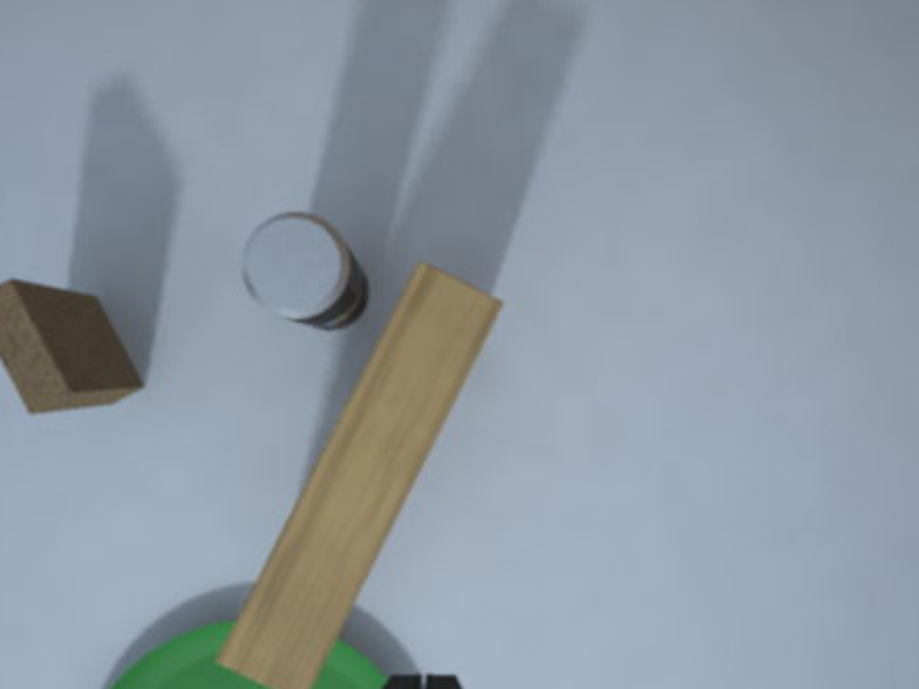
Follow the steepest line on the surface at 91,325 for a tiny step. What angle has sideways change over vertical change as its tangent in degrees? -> Approx. 0 degrees
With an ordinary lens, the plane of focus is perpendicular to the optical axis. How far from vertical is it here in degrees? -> Approx. 87 degrees
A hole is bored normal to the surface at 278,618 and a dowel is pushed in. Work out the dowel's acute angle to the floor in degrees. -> Approx. 90 degrees
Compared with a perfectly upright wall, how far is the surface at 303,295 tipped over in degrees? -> Approx. 89 degrees
